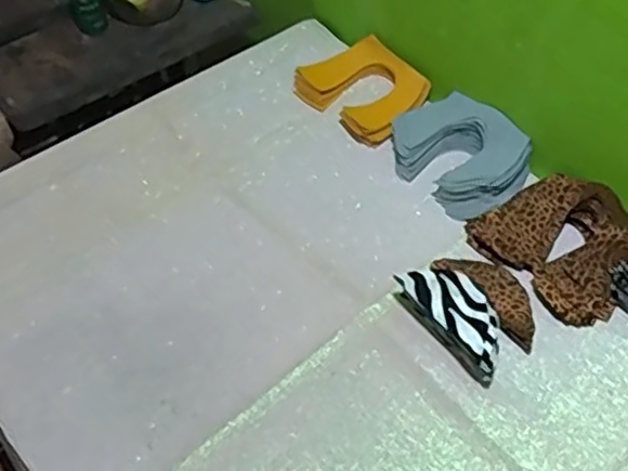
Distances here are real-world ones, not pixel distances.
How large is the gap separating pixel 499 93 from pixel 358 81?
20.0 centimetres

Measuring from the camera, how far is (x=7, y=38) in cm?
104.6

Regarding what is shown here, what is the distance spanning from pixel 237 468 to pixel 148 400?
109 millimetres

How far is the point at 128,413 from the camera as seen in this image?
0.663m

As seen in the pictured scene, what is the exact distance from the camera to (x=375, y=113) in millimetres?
862

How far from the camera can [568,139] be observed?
2.466ft

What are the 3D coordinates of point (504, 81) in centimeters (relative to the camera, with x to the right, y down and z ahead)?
(21.3, -17.2, 77.2)

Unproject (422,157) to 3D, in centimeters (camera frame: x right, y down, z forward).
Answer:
(12.9, -9.2, 82.5)

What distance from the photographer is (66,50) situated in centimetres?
100.9

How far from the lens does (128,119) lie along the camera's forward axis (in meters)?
0.895

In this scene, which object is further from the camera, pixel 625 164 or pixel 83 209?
pixel 83 209

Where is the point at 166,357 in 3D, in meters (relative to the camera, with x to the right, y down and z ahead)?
(-0.142, 0.117, 0.698)

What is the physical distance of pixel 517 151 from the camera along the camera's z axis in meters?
0.784

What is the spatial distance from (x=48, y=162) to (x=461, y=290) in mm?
510

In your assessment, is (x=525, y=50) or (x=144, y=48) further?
(x=144, y=48)

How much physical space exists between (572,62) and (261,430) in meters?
0.462

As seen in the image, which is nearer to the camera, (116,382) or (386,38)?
(116,382)

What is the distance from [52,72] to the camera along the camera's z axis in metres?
0.978

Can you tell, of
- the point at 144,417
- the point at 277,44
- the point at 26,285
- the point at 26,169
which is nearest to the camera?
the point at 144,417

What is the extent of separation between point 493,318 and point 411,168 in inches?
9.39

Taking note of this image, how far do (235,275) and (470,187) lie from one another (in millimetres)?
272

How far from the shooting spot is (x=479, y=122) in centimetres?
82.2

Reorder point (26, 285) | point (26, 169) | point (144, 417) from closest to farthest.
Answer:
point (144, 417)
point (26, 285)
point (26, 169)
